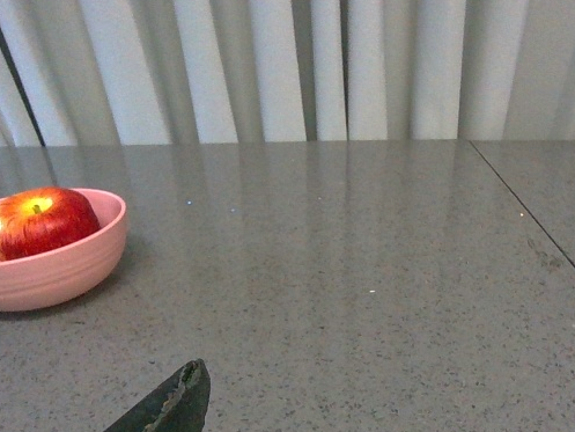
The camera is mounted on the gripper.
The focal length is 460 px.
Input: distance from fingertips to the bowl at (x=41, y=280)?
Output: 26.8cm.
Input: If the end effector travels 11cm straight along where it's pointed, does it stop short of the apple at (x=44, y=219)?
Output: Yes.
Input: Which way is the apple at (x=44, y=219), left or right of the gripper jaws?
Output: Left.
